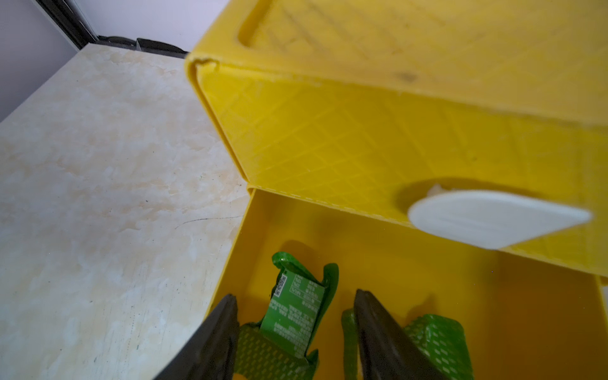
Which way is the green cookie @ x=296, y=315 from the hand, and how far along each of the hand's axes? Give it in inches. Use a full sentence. Relative to the jaws and in their own frame, the green cookie @ x=296, y=315 is 0.0 inches left, 1.9 inches down and 1.0 inches forward.
